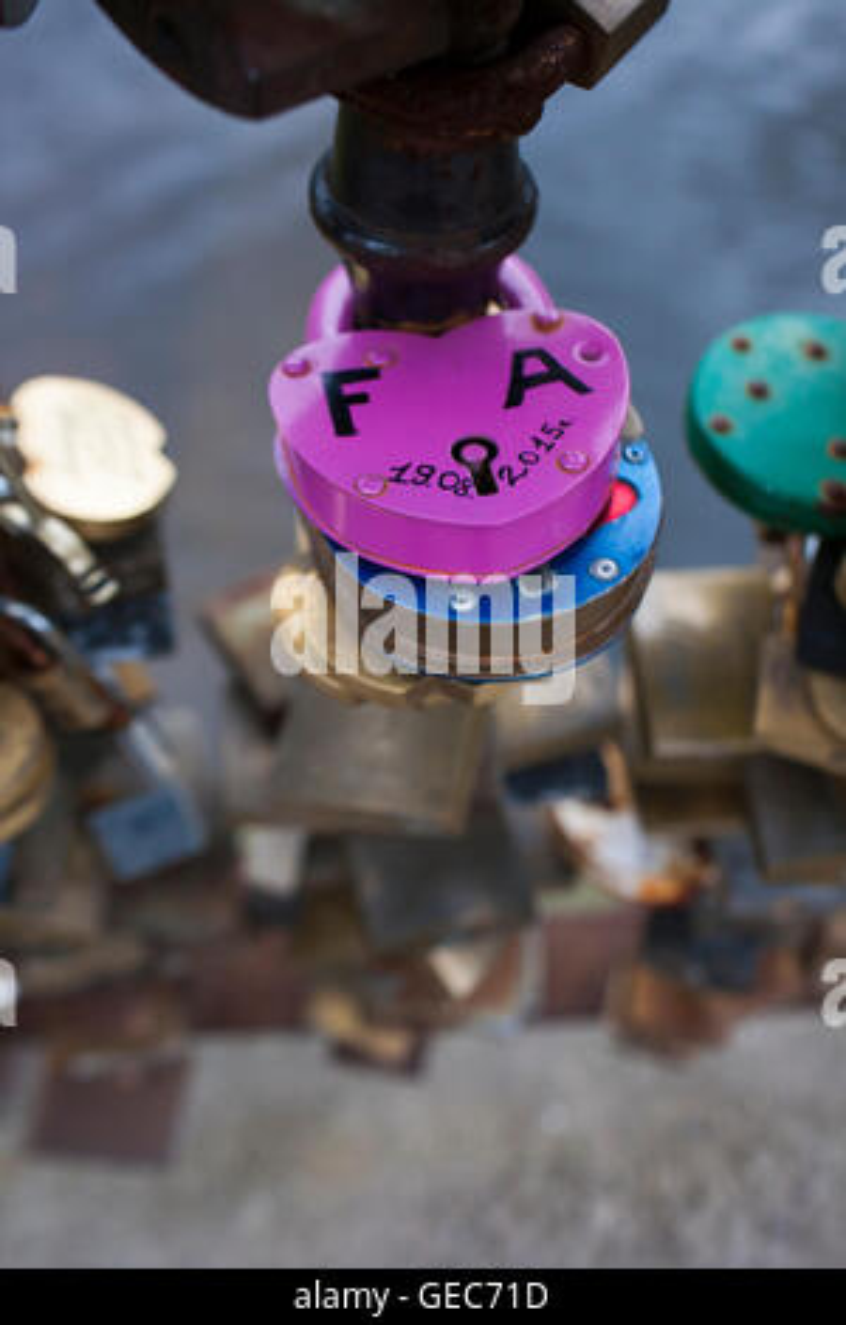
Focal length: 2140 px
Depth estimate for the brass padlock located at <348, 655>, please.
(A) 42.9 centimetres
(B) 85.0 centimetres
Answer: (A) 42.9 centimetres
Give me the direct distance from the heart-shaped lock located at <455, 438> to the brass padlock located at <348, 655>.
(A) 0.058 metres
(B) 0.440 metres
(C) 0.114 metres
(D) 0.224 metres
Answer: (A) 0.058 metres
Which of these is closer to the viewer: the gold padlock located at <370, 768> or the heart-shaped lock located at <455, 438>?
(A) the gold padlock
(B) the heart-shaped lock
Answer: (B) the heart-shaped lock
